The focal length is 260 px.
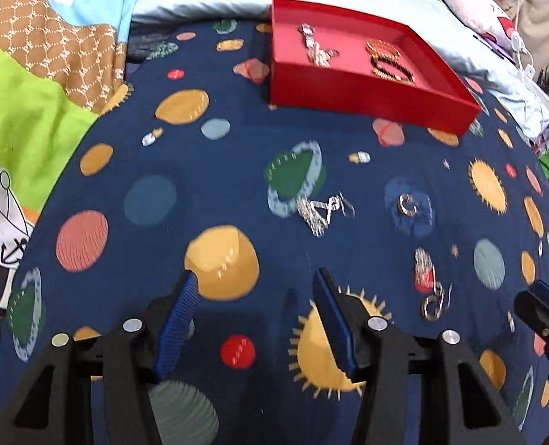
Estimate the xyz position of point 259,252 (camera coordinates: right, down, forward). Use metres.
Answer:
(-0.010, 0.019, 0.166)

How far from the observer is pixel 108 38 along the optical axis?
0.244m

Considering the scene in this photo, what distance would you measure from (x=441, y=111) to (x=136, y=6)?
1.592 ft

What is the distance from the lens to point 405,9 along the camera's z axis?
0.428 m

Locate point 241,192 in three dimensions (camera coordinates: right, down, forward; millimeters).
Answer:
(-23, -21, 184)

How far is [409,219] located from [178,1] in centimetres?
45.1

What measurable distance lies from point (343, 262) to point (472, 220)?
146 mm

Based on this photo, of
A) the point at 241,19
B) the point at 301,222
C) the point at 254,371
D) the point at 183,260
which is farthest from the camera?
the point at 241,19

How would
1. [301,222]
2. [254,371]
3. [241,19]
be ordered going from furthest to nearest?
1. [241,19]
2. [301,222]
3. [254,371]

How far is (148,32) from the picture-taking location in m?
0.337

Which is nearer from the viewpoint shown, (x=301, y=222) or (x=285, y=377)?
(x=285, y=377)

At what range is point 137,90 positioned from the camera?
9.16 inches

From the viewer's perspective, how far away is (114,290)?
0.463 ft

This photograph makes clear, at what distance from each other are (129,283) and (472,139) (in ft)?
1.277

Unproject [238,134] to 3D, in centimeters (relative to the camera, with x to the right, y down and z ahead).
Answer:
(-3.0, -7.3, 20.9)

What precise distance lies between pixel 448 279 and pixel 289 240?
0.435ft

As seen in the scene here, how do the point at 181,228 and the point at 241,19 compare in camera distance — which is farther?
the point at 241,19

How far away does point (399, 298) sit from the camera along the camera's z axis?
161 millimetres

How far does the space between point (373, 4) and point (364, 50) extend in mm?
231

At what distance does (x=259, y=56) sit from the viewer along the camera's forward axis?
275mm

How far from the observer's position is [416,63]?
31.6 centimetres

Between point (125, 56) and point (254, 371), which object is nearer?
point (254, 371)

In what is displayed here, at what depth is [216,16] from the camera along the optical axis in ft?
1.064
